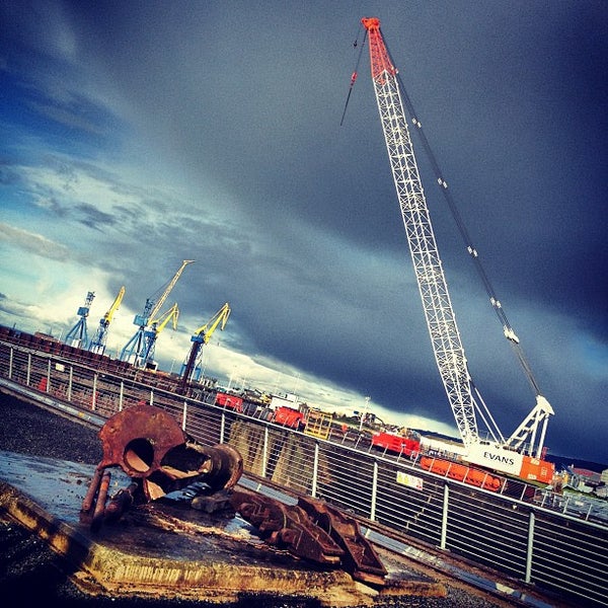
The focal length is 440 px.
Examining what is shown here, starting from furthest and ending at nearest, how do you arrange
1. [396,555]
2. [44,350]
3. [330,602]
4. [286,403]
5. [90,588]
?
[286,403] → [44,350] → [396,555] → [330,602] → [90,588]

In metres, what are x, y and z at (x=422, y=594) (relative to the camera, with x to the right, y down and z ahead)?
(1.50, 3.68, 5.63)

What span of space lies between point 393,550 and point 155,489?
4.43 m

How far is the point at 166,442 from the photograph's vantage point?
5016 mm

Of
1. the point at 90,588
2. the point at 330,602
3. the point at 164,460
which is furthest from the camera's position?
the point at 164,460

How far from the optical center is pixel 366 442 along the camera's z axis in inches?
1896

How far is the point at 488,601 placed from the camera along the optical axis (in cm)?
652

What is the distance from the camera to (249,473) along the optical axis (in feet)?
36.7

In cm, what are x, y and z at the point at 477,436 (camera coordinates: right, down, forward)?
(1833, 1395, 4681)

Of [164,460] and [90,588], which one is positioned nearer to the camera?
[90,588]

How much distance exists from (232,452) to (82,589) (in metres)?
3.35

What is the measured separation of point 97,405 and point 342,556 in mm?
15385

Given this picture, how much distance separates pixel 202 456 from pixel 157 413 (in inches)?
49.9

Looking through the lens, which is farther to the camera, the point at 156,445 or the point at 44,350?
the point at 44,350

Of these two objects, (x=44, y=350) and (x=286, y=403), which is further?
(x=286, y=403)

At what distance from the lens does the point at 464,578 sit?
7.14 metres

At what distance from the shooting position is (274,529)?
5.18 metres

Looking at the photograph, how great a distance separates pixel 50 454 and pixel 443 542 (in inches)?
295

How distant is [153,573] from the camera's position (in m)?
3.73

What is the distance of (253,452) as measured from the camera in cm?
2716

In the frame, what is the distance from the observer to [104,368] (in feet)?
143

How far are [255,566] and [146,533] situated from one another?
113cm

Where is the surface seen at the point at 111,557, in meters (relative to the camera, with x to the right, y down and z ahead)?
(-1.56, 2.06, 3.60)
